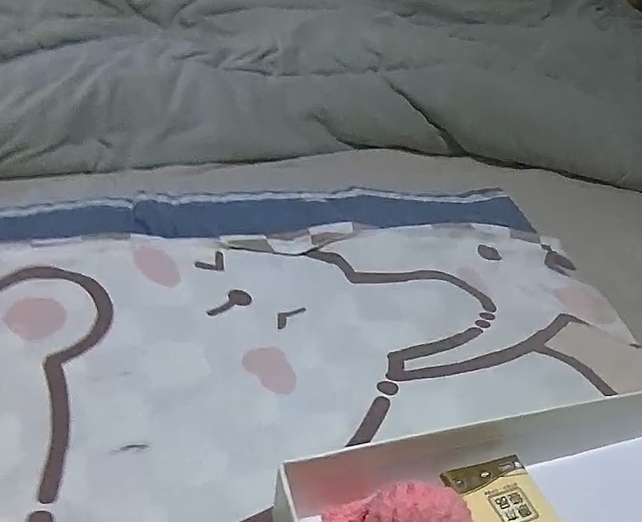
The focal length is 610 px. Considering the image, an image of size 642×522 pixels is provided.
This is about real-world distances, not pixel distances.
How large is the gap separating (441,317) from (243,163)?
12.16 inches

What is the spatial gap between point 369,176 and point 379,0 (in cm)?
39.1

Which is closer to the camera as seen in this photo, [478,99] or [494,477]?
[494,477]

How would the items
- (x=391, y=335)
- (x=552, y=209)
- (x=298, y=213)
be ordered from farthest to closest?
(x=552, y=209) > (x=298, y=213) > (x=391, y=335)

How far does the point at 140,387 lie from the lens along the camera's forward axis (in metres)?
0.36

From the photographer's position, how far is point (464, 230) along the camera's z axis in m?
0.57

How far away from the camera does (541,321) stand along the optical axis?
18.80 inches

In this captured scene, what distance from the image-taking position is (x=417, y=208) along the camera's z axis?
61.9 centimetres

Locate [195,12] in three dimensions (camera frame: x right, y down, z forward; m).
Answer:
(-0.172, -0.353, 0.787)

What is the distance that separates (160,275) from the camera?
44.8 cm

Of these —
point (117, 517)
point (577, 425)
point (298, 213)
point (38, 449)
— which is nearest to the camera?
point (117, 517)

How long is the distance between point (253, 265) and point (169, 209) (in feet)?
0.39

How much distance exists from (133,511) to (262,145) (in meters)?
0.47

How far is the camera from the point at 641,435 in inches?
15.55

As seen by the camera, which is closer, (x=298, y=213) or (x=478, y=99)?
(x=298, y=213)

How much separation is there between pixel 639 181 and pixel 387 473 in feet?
2.55

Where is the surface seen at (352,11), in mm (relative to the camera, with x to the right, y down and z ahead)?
(37, -357, 809)

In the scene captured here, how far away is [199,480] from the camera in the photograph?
312 millimetres

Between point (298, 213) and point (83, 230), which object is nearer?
point (83, 230)

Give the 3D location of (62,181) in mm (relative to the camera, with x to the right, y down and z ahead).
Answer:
(-262, -95, 588)

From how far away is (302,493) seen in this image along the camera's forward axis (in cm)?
28.5

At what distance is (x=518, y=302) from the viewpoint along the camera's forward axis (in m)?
0.50

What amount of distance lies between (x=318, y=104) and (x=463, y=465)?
49.1cm
